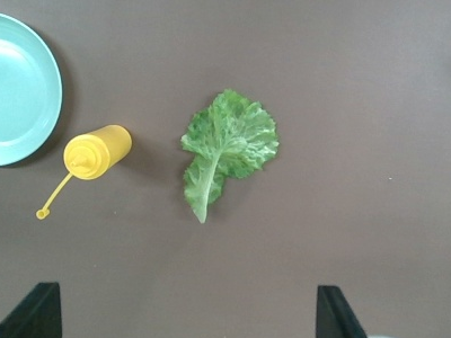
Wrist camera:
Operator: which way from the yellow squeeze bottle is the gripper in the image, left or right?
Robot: Right
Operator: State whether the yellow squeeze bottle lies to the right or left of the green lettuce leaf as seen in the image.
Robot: Left
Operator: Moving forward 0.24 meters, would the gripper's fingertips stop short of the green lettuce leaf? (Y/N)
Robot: Y
